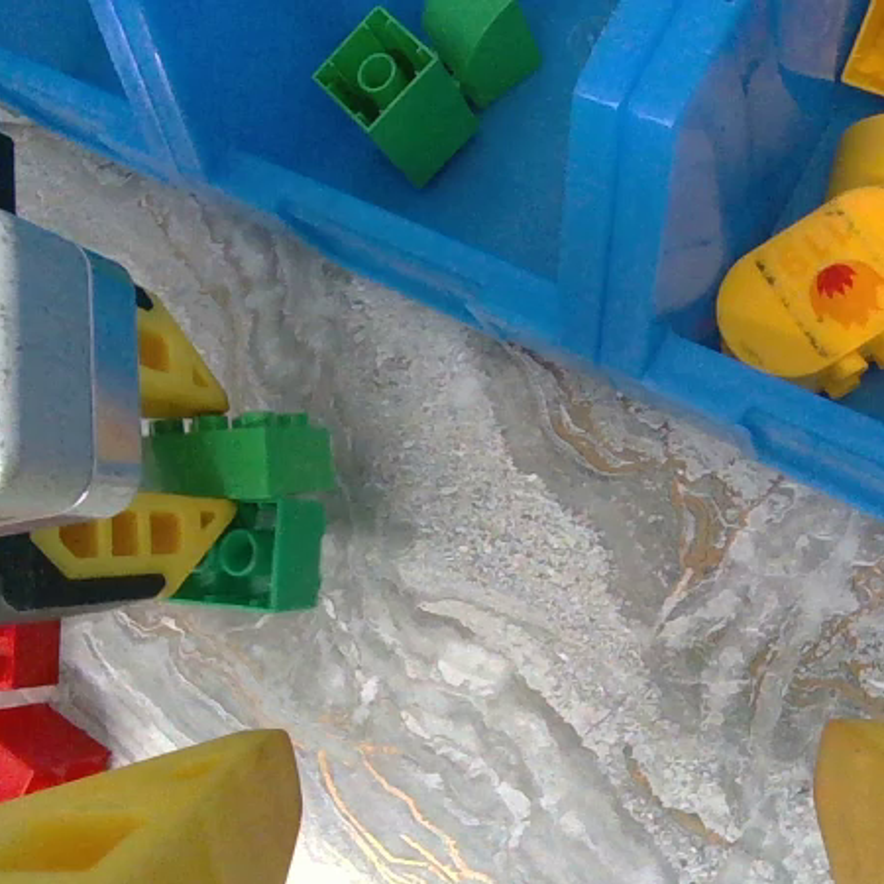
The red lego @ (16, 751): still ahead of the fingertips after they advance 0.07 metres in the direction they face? yes
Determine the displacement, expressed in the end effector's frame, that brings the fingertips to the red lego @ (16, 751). left: 0.179 metres / down: 0.122 metres / forward: 0.122 metres
